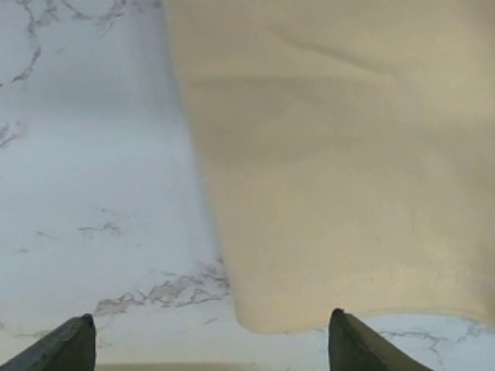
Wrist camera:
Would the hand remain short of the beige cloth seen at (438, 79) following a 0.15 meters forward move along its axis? Nope.
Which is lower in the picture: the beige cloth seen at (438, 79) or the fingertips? In the picture, the fingertips appear lower than the beige cloth seen at (438, 79).
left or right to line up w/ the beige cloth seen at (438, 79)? For the beige cloth seen at (438, 79), it's right.
